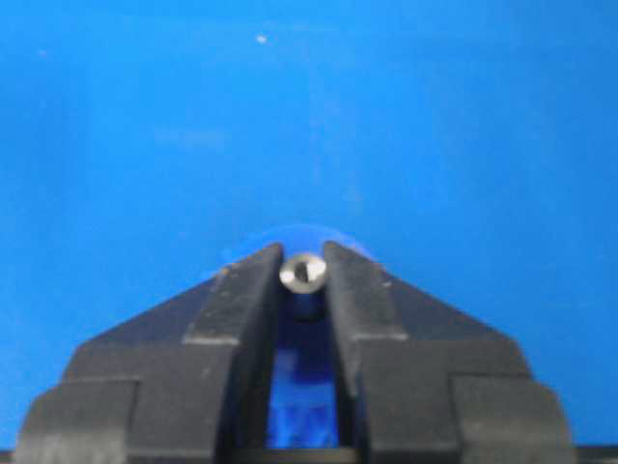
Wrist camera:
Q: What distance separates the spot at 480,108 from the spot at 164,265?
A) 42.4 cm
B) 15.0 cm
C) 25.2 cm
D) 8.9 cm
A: B)
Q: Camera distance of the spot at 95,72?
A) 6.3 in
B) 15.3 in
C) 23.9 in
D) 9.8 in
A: D)
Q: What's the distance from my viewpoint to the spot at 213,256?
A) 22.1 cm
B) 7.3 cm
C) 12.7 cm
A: A)
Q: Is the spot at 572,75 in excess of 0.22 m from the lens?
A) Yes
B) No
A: A)
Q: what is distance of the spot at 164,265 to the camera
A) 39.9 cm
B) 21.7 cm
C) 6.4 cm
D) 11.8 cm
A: B)
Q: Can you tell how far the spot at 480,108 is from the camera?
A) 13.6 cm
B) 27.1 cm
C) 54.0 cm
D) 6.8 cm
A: B)
